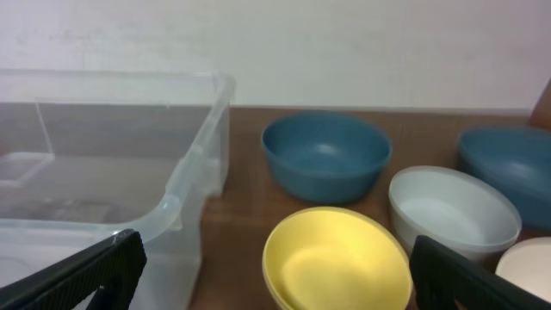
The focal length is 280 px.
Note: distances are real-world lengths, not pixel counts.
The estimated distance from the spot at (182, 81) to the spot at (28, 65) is 44.1 cm.
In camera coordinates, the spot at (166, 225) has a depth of 15.2 cm.
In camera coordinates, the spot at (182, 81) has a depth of 36.6 cm.
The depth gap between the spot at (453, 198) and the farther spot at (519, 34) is 18.8 cm.
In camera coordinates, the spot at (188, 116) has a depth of 38.6 cm.
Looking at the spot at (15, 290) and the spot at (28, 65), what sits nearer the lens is the spot at (15, 290).
